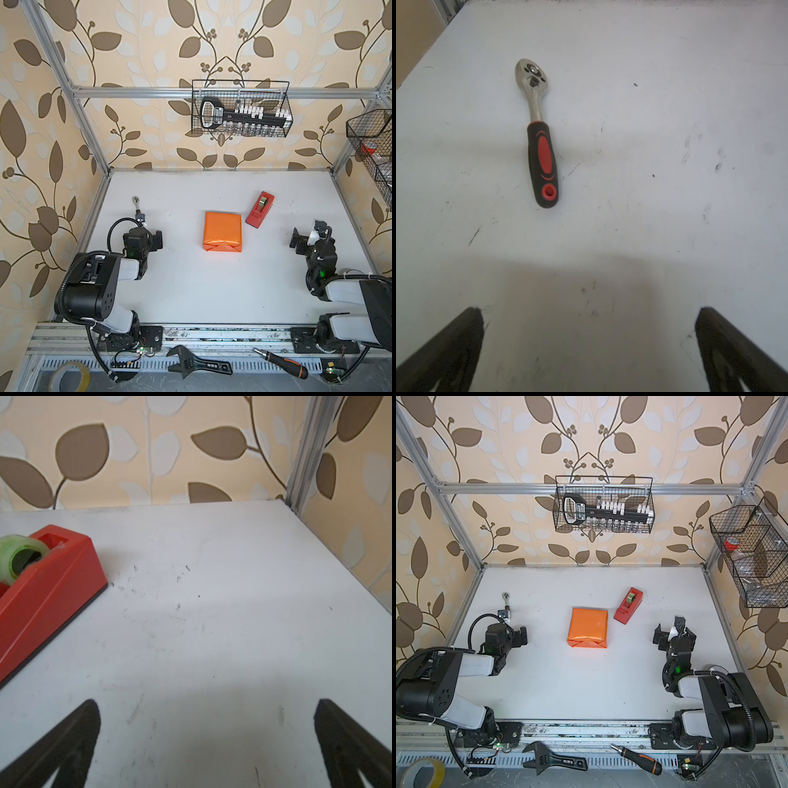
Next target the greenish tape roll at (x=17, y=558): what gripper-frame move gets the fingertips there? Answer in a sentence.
6.3 in to the left, 0.9 in up and 4.6 in forward to get there.
